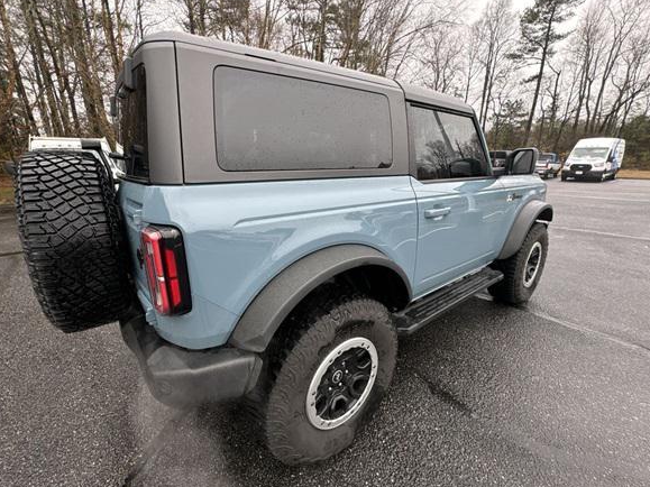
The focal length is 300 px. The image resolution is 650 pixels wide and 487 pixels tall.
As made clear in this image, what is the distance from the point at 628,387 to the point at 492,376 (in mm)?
921

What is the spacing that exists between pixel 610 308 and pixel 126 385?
476cm

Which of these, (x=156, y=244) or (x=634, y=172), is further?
(x=634, y=172)

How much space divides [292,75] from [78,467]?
2.24m

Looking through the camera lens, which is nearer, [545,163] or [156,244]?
[156,244]

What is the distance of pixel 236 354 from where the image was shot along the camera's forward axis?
4.19 ft

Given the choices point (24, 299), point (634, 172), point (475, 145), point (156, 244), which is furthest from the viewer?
point (634, 172)

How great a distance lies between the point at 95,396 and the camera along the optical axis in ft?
6.61

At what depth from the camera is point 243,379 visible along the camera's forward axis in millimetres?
1277

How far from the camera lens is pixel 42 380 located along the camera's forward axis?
2.14 metres

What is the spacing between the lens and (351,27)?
11.6 metres

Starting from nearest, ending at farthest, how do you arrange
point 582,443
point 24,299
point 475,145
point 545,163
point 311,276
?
point 311,276 → point 582,443 → point 475,145 → point 24,299 → point 545,163

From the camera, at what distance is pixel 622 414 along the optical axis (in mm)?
1999

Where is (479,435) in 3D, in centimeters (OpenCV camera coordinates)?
(89, 112, 179)

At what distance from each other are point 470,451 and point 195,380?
5.02ft

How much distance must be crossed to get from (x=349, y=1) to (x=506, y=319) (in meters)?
13.0

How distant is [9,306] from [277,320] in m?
3.74

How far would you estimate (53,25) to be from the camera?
30.7 feet

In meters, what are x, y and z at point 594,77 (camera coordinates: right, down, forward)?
(28.13, -17.33, 32.47)

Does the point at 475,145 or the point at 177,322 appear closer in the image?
the point at 177,322

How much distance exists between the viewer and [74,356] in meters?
2.41

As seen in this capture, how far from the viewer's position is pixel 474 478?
156 centimetres

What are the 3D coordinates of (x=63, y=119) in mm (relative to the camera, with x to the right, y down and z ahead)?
(-11195, -5290, 12559)
